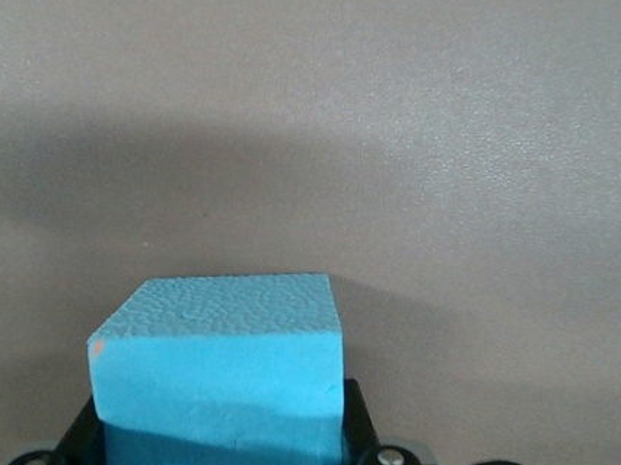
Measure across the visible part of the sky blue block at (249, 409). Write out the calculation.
True span: about 5.7 cm
Edge pixels: (96, 409), (341, 409)
Span in the image = 341 - 96 = 245 px
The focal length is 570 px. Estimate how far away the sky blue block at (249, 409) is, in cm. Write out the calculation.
Depth = focal length * true span / span in the image = 570 * 5.7 / 245 = 13.3 cm
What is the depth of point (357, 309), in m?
0.182
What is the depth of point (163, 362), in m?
0.129
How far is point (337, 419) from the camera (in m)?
0.128
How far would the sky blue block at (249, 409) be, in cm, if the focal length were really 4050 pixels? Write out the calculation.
Depth = focal length * true span / span in the image = 4050 * 5.7 / 245 = 94.2 cm
